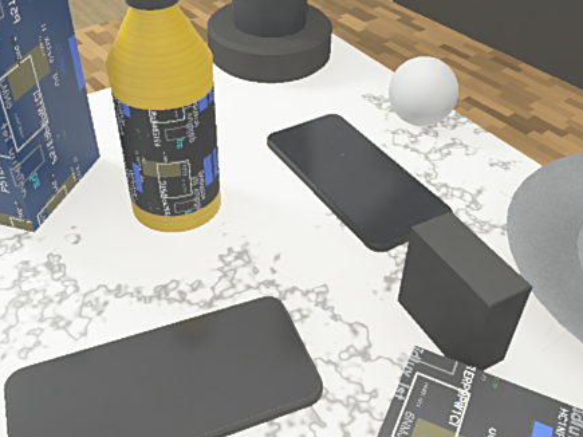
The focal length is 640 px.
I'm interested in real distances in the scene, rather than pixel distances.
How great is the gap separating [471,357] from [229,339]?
0.131 meters

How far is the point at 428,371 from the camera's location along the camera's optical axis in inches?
13.27

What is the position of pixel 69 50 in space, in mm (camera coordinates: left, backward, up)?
(147, -424, 111)

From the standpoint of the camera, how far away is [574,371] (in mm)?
361

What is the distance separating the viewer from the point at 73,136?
45.1 cm

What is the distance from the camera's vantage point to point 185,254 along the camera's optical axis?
422mm

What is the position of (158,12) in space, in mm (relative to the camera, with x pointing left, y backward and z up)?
(73, -350, 113)

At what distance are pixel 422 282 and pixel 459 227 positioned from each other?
0.037 metres

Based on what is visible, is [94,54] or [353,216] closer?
[353,216]

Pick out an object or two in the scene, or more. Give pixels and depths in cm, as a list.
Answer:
- ball (424, 91): 49.8 cm
- bottle (164, 106): 36.9 cm
- box (6, 75): 37.0 cm
- phone (357, 180): 46.9 cm

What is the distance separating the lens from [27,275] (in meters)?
0.405

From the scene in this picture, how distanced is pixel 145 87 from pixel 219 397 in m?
0.173

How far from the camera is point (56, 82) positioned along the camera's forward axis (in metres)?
0.419

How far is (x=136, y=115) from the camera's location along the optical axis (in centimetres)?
37.6

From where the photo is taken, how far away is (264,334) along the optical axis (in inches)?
14.39

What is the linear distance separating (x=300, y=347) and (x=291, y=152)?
18.2 centimetres
